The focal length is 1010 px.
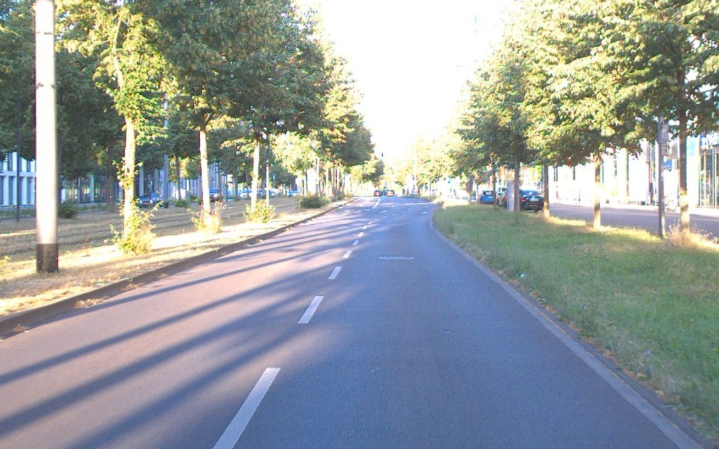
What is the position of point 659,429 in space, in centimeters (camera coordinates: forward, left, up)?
(690, -206, -134)

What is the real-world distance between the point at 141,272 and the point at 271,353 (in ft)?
27.4

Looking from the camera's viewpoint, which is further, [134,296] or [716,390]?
[134,296]

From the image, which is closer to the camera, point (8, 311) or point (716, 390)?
point (716, 390)

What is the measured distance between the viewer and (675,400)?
7616mm

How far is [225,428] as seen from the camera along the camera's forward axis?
7046 mm

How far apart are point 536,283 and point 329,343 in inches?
239

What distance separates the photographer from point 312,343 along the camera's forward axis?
10756 millimetres

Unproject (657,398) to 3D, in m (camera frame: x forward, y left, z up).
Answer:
(7.76, -2.29, -1.28)

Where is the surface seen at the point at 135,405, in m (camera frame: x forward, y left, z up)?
(7.76, 1.68, -1.30)

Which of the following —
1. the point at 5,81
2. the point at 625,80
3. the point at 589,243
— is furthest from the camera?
the point at 5,81

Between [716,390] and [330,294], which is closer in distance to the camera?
[716,390]

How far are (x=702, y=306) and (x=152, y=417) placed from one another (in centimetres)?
761

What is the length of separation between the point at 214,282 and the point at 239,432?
1128cm

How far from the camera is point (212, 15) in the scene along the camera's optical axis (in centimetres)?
2156

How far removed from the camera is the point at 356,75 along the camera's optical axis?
70.8 meters

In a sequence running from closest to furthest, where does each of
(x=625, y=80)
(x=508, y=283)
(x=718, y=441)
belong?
(x=718, y=441) → (x=508, y=283) → (x=625, y=80)

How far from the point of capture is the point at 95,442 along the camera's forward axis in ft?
21.6

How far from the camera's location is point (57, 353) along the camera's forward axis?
33.4ft

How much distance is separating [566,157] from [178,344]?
22709 mm

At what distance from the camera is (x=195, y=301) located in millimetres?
14912

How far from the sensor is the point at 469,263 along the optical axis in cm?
2306

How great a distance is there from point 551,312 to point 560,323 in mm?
1111
